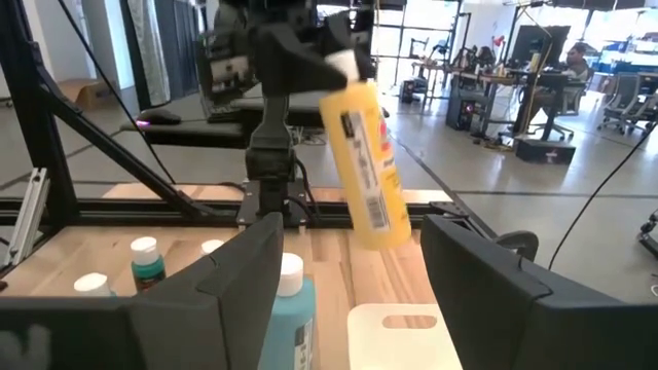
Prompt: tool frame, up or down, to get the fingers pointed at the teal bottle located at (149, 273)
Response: In the gripper's own frame, pointing straight at the teal bottle located at (149, 273) requires the gripper to move down.

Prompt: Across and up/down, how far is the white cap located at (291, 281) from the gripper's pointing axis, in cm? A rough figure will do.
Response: Aligning the claw with the white cap located at (291, 281) in the tool frame takes 4 cm left and 10 cm down.

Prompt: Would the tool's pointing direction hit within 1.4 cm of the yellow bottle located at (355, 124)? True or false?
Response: false

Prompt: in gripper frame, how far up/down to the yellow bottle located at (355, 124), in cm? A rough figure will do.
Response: The TCP, moving up or down in the gripper frame to center on the yellow bottle located at (355, 124), needs to go 3 cm up.

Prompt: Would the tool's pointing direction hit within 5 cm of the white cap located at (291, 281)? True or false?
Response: false

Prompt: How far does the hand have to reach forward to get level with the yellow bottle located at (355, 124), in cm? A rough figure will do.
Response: It's 7 cm.

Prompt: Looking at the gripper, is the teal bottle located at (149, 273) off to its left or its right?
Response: For the teal bottle located at (149, 273), it's left.

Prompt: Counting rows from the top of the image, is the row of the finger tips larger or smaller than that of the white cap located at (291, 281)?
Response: The row number is smaller for the finger tips.

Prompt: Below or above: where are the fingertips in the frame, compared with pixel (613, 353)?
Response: In the frame, the fingertips are above pixel (613, 353).

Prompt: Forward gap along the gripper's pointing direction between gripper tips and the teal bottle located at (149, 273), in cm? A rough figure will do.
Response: The teal bottle located at (149, 273) is 22 cm ahead.

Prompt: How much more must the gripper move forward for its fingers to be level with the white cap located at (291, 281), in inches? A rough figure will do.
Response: That'd be 4 in.

